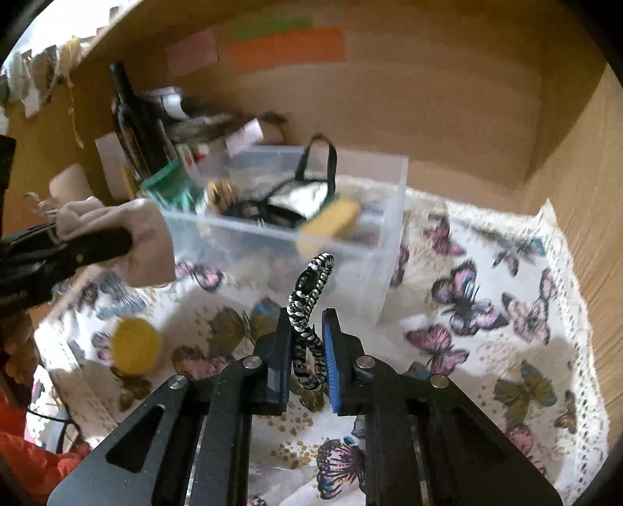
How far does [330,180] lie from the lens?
0.25 metres

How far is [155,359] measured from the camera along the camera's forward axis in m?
0.14

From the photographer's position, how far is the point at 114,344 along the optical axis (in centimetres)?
13.6

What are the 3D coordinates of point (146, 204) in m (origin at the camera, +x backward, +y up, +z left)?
(-0.124, 0.034, 0.100)

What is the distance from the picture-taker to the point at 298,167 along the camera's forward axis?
260 mm

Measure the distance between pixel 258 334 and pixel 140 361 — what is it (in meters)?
0.10

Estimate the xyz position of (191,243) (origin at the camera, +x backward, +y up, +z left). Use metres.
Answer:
(-0.216, 0.015, 0.111)

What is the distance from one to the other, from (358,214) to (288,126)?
25.3cm

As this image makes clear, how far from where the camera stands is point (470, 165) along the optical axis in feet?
0.96

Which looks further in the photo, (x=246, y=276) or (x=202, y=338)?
(x=246, y=276)

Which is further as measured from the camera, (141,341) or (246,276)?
(246,276)

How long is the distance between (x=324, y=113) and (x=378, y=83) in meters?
0.10

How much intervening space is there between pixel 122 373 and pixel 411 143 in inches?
18.15

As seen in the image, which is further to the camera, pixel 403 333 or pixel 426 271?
pixel 426 271

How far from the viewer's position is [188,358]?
0.16 meters

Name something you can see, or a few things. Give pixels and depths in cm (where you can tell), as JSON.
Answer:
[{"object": "yellow sponge", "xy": [331, 225], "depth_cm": 21.3}, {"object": "green cloth", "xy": [171, 191], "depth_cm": 23.0}, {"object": "black-strapped bag", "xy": [311, 187], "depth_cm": 27.7}, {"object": "black-and-white braided band", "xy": [309, 295]}, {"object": "clear plastic bin", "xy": [370, 249]}]

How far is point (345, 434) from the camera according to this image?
0.12 metres

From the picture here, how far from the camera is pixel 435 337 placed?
0.532ft
